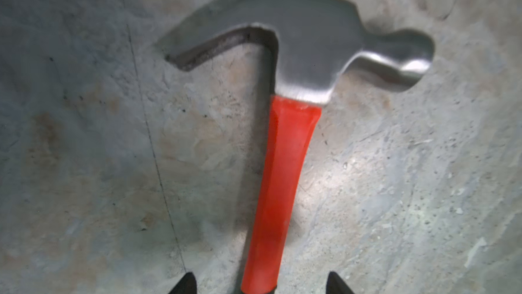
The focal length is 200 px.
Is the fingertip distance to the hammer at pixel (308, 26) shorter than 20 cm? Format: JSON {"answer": true}
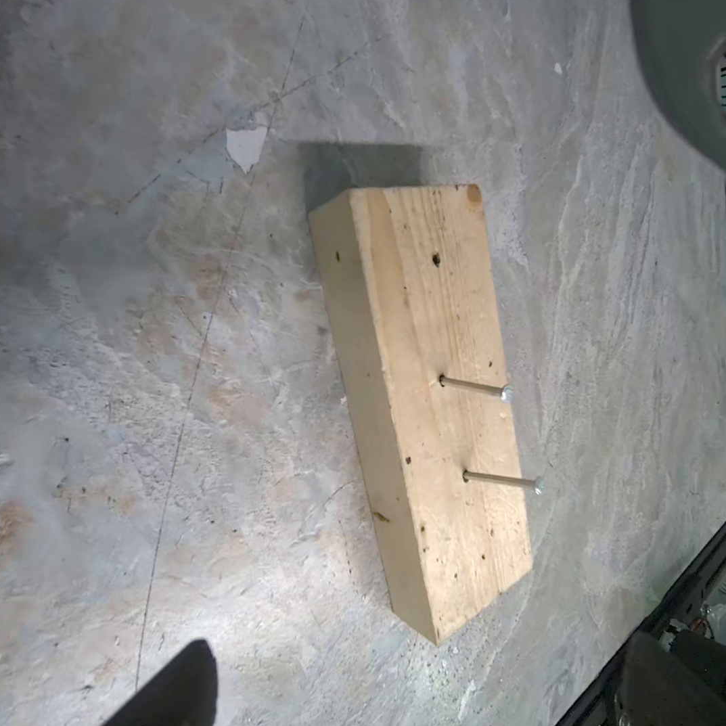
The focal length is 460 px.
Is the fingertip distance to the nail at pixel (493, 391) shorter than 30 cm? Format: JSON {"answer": true}
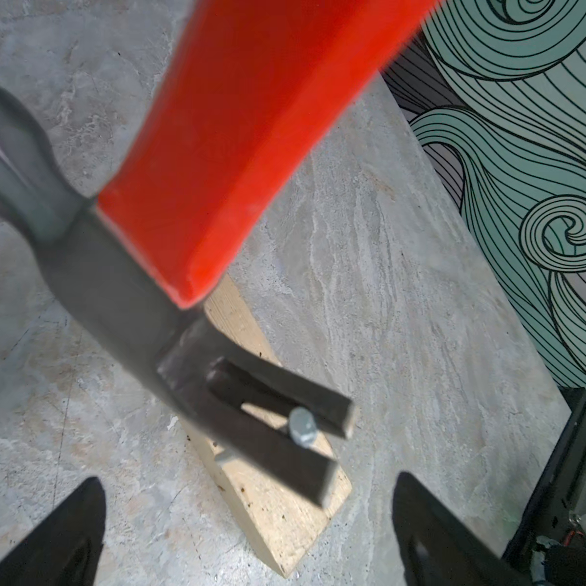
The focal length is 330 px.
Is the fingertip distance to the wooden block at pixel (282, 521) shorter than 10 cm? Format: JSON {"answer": false}
